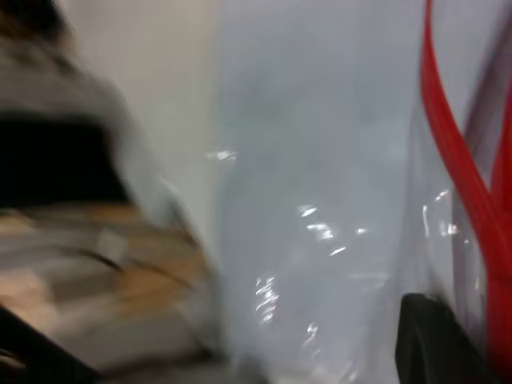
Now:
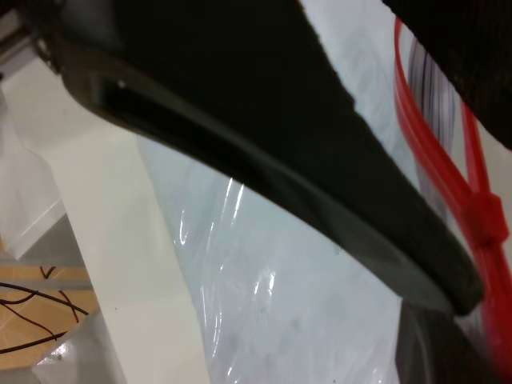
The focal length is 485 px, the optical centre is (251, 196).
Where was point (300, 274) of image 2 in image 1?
[322, 46]
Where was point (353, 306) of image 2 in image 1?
[382, 48]
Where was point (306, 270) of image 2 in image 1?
[327, 37]
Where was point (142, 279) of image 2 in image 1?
[191, 138]
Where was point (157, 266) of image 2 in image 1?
[198, 118]
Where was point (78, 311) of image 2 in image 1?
hidden
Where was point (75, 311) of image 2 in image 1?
hidden
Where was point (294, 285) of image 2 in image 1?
[318, 62]
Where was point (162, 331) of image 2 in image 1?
[217, 179]
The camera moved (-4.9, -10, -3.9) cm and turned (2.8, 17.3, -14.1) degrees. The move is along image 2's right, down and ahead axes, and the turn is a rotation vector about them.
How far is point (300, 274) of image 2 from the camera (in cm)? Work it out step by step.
Match in image 1: (322, 46)
Lens distortion: small
Corrected for the turn = (322, 46) rotated by (-2.8, -17.3, 14.1) degrees = (207, 76)
Shift in y = 76 - 274 = -198 px
Pixels from centre = 76 - 196 = -120 px
Depth = (focal length · move down - pixels from centre · move ahead) / shift = (485 · (-10) - (-120) · (-3.9)) / (-198) = (-4850 - 468) / (-198) = -5318 / (-198) = 26.9 cm
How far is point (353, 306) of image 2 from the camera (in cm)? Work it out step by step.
Match in image 1: (382, 48)
Lens distortion: small
Corrected for the turn = (382, 48) rotated by (-2.8, -17.3, 14.1) degrees = (260, 96)
Shift in y = 96 - 306 = -210 px
Pixels from centre = 96 - 196 = -100 px
Depth = (focal length · move down - pixels from centre · move ahead) / shift = (485 · (-10) - (-100) · (-3.9)) / (-210) = (-4850 - 390) / (-210) = -5240 / (-210) = 25.0 cm
